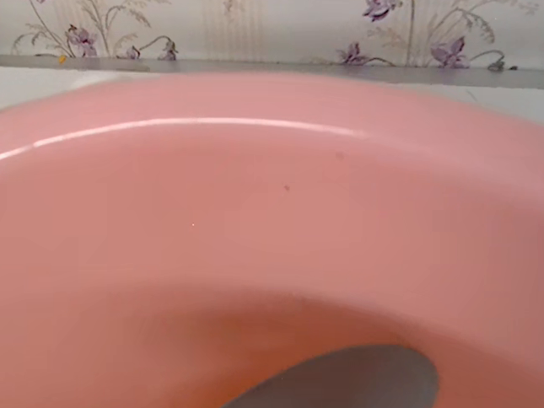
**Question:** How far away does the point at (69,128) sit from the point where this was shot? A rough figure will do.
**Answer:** Roughly 99 millimeters

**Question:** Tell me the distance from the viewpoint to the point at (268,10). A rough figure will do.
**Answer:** Roughly 356 millimeters

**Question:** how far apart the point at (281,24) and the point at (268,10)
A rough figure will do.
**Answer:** Roughly 12 millimeters

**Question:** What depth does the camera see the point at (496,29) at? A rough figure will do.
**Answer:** Roughly 350 millimeters

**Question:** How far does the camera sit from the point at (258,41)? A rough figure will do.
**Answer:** Roughly 374 millimeters

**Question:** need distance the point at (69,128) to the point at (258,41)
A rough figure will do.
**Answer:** Roughly 290 millimeters

